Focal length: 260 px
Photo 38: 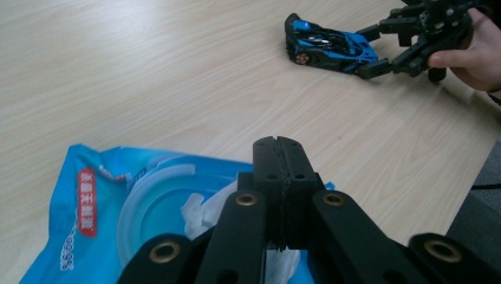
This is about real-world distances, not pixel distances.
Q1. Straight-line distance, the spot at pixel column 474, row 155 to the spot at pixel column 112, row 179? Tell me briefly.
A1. Somewhere around 17.0 in.

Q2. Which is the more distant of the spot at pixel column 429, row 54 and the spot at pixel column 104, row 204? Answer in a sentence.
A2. I'd go with the spot at pixel column 429, row 54.

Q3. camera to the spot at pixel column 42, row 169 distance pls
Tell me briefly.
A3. Somewhere near 8.8 in.

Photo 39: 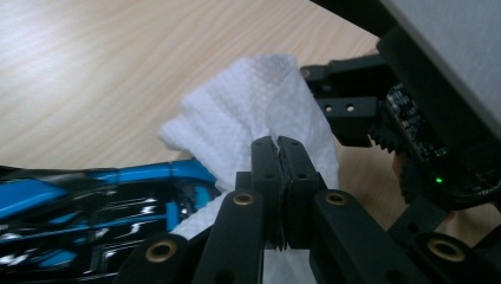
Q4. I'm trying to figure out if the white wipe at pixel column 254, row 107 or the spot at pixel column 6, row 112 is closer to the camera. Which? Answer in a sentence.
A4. The white wipe at pixel column 254, row 107 is closer.

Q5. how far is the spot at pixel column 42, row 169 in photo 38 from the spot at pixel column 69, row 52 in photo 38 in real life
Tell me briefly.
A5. Straight line: 5.7 in.

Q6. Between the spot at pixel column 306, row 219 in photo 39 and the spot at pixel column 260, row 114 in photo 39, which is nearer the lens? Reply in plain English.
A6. The spot at pixel column 306, row 219 in photo 39, I think.

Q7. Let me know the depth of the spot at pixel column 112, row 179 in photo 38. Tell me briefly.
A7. 6.8 in from the camera.

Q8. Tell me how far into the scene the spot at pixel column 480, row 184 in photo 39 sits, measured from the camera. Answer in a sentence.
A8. That's 3.3 in.

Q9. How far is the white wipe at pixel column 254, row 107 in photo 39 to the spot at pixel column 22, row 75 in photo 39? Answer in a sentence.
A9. The distance is about 6.3 in.

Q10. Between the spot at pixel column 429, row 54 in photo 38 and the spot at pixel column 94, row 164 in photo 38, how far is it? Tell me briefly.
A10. Somewhere around 15.0 in.

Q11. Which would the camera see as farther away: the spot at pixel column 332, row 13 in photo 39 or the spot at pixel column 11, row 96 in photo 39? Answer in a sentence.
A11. It would be the spot at pixel column 332, row 13 in photo 39.

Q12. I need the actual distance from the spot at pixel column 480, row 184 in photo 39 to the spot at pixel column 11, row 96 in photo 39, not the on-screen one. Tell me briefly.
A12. Around 9.4 in, point to point.

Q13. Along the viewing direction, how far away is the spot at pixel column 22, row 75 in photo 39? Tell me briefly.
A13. Looks like 6.6 in.

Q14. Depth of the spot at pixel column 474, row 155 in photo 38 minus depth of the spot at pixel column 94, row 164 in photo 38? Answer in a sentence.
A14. That's about 6.5 in.

